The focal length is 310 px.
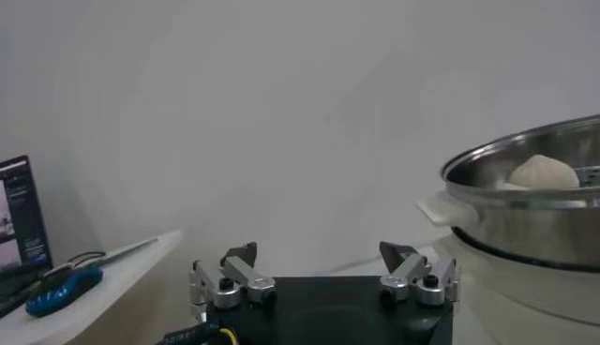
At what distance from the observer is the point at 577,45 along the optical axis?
23.31 inches

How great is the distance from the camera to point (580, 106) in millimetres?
611

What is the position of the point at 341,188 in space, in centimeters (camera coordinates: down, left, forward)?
(2.9, -8.4, 67.0)

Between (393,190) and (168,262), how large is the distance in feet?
1.769

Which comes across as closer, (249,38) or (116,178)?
(249,38)

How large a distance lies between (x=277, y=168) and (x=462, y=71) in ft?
1.395

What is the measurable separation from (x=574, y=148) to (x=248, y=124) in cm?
55.4

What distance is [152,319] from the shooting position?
0.744m

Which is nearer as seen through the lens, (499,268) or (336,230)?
(499,268)

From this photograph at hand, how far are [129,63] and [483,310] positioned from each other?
2.501 feet

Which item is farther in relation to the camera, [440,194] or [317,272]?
[317,272]

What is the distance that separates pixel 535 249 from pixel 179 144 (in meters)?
0.630

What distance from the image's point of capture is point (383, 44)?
2.017ft

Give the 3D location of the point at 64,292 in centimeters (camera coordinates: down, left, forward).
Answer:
(14.4, 29.5, 37.6)

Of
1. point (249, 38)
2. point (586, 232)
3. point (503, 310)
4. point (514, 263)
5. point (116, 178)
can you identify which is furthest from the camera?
point (116, 178)

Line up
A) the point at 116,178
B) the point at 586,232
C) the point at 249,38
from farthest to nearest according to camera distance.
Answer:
the point at 116,178 > the point at 249,38 > the point at 586,232

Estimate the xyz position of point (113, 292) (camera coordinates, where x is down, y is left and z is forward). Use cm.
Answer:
(14.7, 23.8, 38.4)

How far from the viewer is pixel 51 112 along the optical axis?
2.179ft

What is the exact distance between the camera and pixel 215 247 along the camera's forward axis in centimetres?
70.5

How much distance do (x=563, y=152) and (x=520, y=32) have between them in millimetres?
292

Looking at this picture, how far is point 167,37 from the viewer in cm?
63.1

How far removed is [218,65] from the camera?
635 mm

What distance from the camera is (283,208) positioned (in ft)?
2.241
